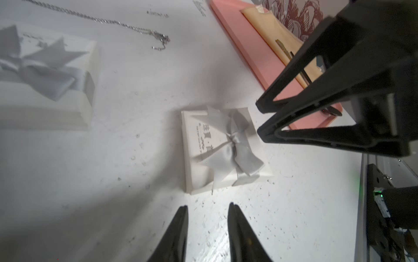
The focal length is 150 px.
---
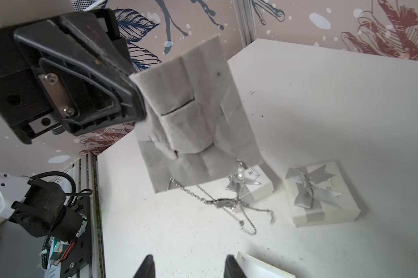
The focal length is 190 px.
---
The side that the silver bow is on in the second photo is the right.
